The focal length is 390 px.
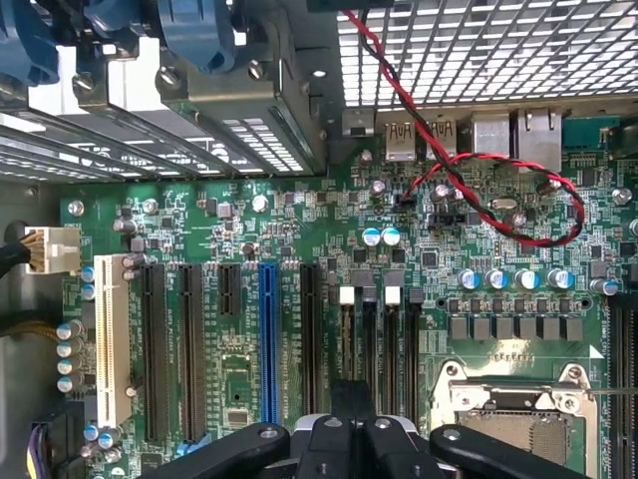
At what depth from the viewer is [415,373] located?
0.189 m

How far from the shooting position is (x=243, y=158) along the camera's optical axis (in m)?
0.155

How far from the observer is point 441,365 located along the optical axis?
191 millimetres

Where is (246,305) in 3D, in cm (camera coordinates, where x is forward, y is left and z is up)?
(20.1, 3.7, -3.2)

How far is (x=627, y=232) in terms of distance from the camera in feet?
0.596

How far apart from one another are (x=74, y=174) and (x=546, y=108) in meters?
0.209

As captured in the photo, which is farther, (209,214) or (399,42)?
(209,214)

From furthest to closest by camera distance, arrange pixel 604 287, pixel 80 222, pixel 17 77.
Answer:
pixel 80 222, pixel 604 287, pixel 17 77

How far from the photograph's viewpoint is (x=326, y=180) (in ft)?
0.643

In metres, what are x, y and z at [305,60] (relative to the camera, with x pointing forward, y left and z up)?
(0.112, 0.004, 0.053)

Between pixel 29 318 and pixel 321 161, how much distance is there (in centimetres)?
16.3

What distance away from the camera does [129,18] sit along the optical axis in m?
0.083

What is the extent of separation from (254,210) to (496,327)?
0.425 feet

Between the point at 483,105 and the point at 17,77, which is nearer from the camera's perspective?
the point at 17,77

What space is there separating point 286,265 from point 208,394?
0.261 feet

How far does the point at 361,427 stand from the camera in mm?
104

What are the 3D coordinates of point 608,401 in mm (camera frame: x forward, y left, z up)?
(183, -137, -74)

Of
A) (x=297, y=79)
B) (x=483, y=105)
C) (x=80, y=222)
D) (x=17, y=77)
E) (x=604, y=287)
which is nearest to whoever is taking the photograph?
(x=17, y=77)

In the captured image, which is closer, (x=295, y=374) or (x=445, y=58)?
(x=445, y=58)

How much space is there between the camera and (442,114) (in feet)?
0.531

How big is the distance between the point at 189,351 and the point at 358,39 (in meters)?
0.162

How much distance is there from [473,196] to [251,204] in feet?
0.435

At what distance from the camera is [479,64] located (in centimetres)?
11.8
